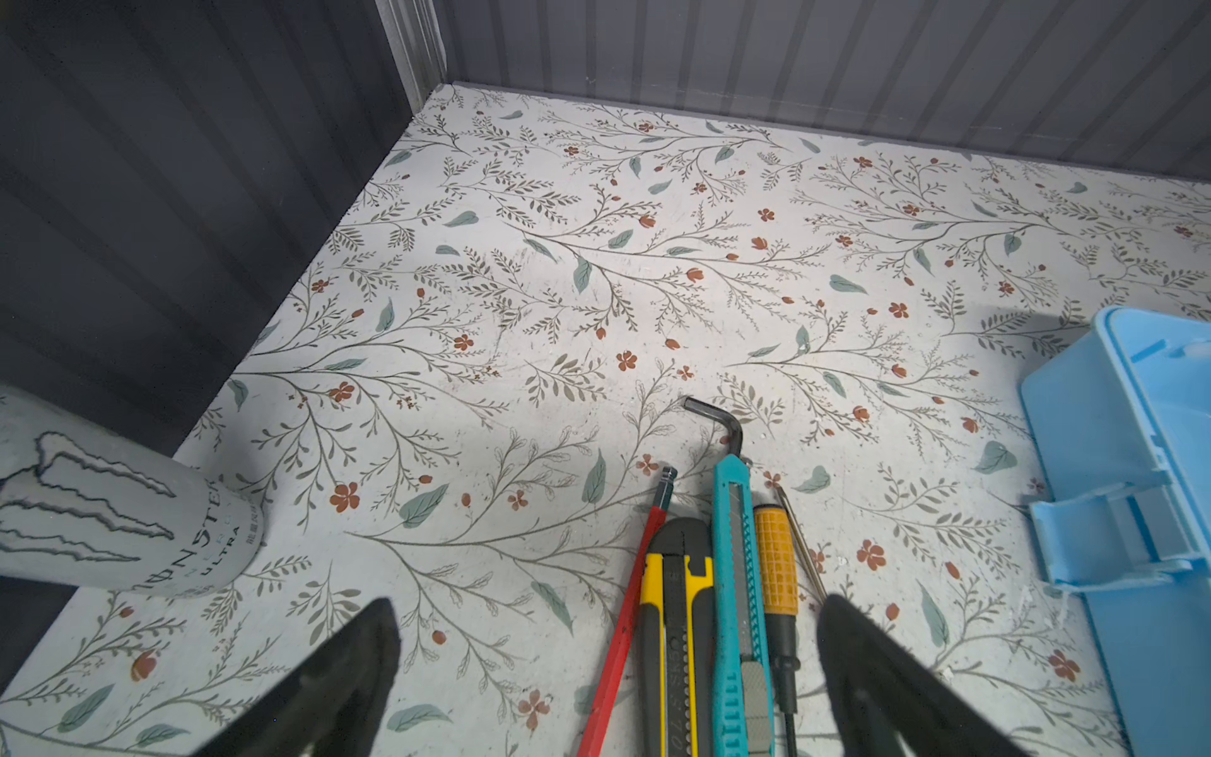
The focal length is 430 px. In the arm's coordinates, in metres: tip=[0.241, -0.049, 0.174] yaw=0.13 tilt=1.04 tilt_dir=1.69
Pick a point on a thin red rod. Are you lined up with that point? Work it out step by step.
Thin red rod: pixel (628, 609)
Where the gripper would land if lowered vertically: (596, 656)
Gap right in the picture: about 0.018 m
Gap up in the picture: about 0.021 m
Picture right, in the arm's axes = (cos(yaw), sin(yaw)) = (cos(0.13), sin(0.13)) = (0.992, 0.130)
Picture up, in the arm's axes = (-sin(yaw), cos(yaw)) = (-0.130, 0.992)
Move = gap right * picture right + gap up * picture up = 0.018 * (0.992, 0.130) + 0.021 * (-0.130, 0.992) = (0.015, 0.023) m
New position = tip + move = (0.241, -0.049) + (0.015, 0.023) = (0.256, -0.026) m
Distance to move = sqrt(0.015^2 + 0.023^2) = 0.027 m
Lined up (within 0.02 m)? 0.027 >= 0.02, so no
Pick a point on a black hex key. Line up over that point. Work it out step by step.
Black hex key: pixel (718, 415)
Where the gripper would land if lowered vertically: (596, 656)
Gap right in the picture: about 0.085 m
Gap up in the picture: about 0.134 m
Picture right, in the arm's axes = (cos(yaw), sin(yaw)) = (cos(0.13), sin(0.13)) = (0.992, 0.130)
Picture up, in the arm's axes = (-sin(yaw), cos(yaw)) = (-0.130, 0.992)
Move = gap right * picture right + gap up * picture up = 0.085 * (0.992, 0.130) + 0.134 * (-0.130, 0.992) = (0.067, 0.144) m
New position = tip + move = (0.241, -0.049) + (0.067, 0.144) = (0.308, 0.095) m
Distance to move = sqrt(0.067^2 + 0.144^2) = 0.159 m
Lined up before the move (within 0.02 m)? 0.159 >= 0.02, so no
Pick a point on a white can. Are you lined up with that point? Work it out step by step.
White can: pixel (119, 510)
Where the gripper would land if lowered vertically: (596, 656)
Gap right in the picture: about -0.201 m
Gap up in the picture: about 0.046 m
Picture right, in the arm's axes = (cos(yaw), sin(yaw)) = (cos(0.13), sin(0.13)) = (0.992, 0.130)
Picture up, in the arm's axes = (-sin(yaw), cos(yaw)) = (-0.130, 0.992)
Move = gap right * picture right + gap up * picture up = -0.201 * (0.992, 0.130) + 0.046 * (-0.130, 0.992) = (-0.205, 0.020) m
New position = tip + move = (0.241, -0.049) + (-0.205, 0.020) = (0.036, -0.029) m
Distance to move = sqrt((-0.205)^2 + 0.020^2) = 0.206 m
Lined up (within 0.02 m)? 0.206 >= 0.02, so no
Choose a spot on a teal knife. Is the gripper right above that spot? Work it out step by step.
Teal knife: pixel (737, 588)
Where the gripper would land if lowered vertically: (596, 656)
Gap right in the picture: about 0.079 m
Gap up in the picture: about 0.029 m
Picture right, in the arm's axes = (cos(yaw), sin(yaw)) = (cos(0.13), sin(0.13)) = (0.992, 0.130)
Picture up, in the arm's axes = (-sin(yaw), cos(yaw)) = (-0.130, 0.992)
Move = gap right * picture right + gap up * picture up = 0.079 * (0.992, 0.130) + 0.029 * (-0.130, 0.992) = (0.075, 0.039) m
New position = tip + move = (0.241, -0.049) + (0.075, 0.039) = (0.316, -0.010) m
Distance to move = sqrt(0.075^2 + 0.039^2) = 0.085 m
Lined up (within 0.02 m)? 0.085 >= 0.02, so no
